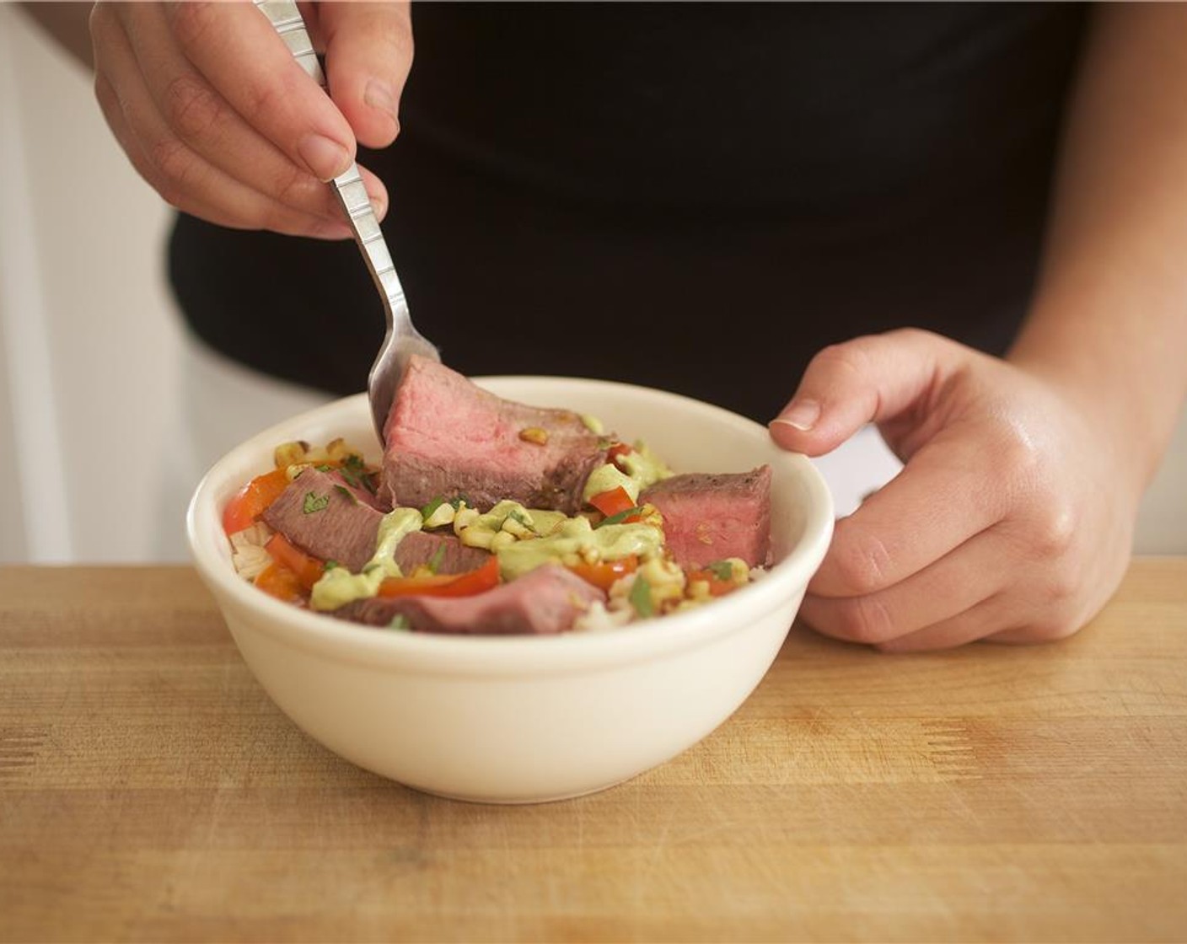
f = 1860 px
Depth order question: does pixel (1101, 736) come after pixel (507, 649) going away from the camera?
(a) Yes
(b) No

a

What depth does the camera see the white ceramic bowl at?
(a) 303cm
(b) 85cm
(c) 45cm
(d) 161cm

c

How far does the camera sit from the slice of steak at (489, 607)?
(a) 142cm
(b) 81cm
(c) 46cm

c

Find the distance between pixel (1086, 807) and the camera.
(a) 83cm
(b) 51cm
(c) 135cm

b

